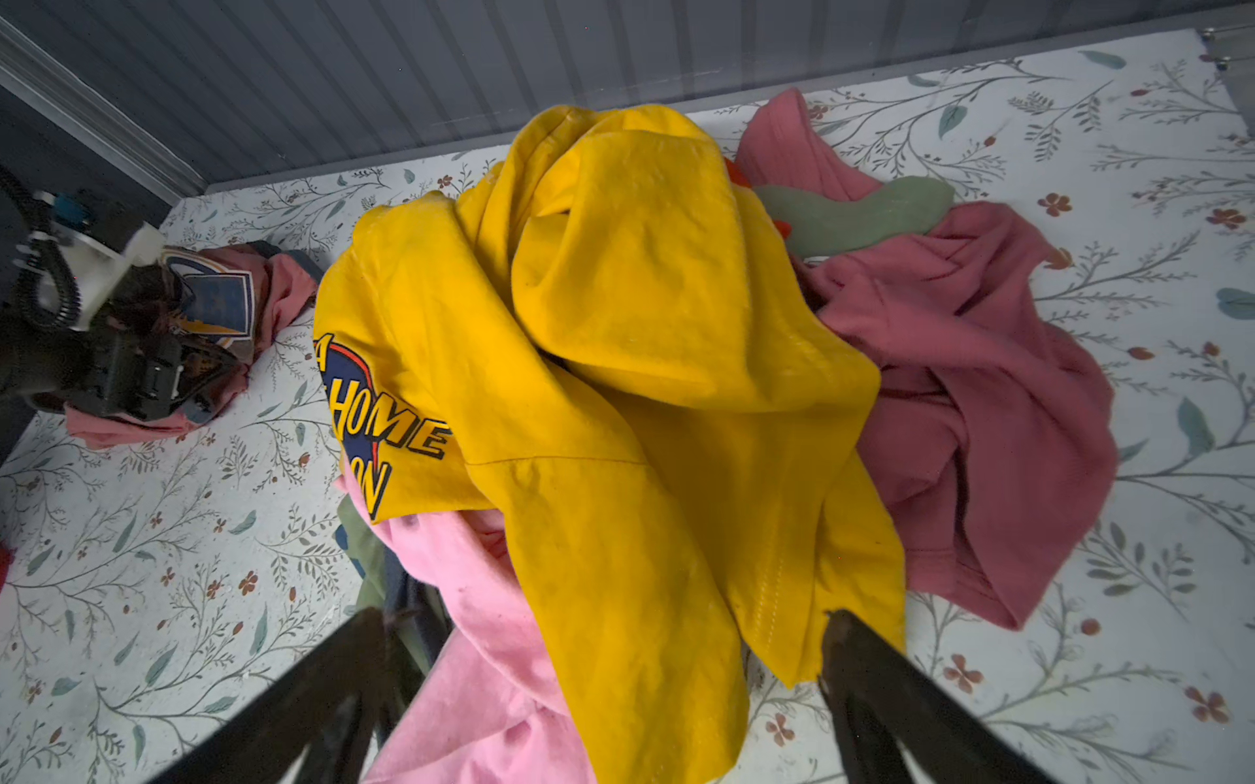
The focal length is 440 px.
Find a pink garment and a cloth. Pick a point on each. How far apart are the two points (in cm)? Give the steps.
Pink garment: at (987, 447), depth ≈ 18.8 cm
Cloth: at (590, 371), depth ≈ 18.8 cm
Difference across the image ≈ 17.3 cm
Depth difference = 18.8 - 18.8 = 0.0 cm
Distance = sqrt(difference across the image^2 + depth difference^2) = sqrt(17.3^2 + 0.0^2) = 17.3 cm
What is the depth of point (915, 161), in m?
0.32
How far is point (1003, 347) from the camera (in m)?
0.18
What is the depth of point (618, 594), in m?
0.17
